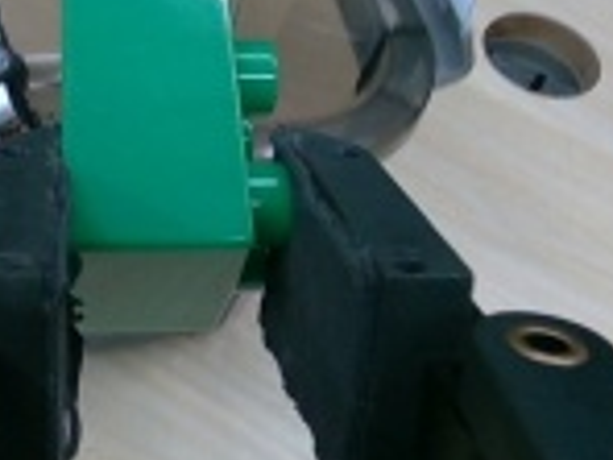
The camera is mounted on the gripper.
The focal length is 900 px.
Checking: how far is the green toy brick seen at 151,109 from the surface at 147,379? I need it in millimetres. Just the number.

209

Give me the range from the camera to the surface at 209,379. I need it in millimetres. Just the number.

299

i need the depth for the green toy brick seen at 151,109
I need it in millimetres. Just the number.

97

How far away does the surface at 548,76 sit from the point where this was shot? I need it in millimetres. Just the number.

428

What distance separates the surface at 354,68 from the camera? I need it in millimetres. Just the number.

234

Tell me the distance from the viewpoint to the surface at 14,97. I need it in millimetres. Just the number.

287

